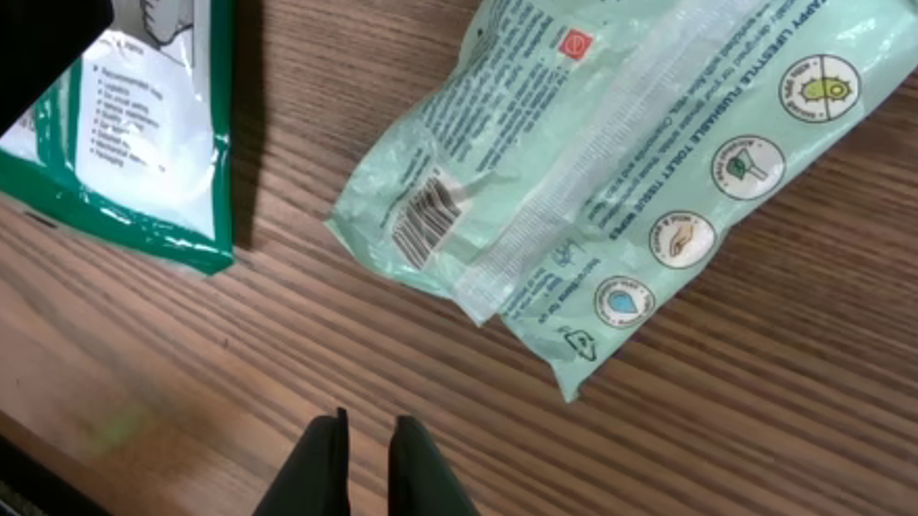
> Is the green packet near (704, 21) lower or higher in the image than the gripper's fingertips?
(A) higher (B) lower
A
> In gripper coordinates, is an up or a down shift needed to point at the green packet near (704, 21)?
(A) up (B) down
A
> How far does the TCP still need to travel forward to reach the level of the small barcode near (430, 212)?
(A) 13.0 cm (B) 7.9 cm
B
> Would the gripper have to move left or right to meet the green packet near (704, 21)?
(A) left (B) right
B
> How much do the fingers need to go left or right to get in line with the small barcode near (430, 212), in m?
right: 0.015 m
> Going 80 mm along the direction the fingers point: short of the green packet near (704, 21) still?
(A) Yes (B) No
B
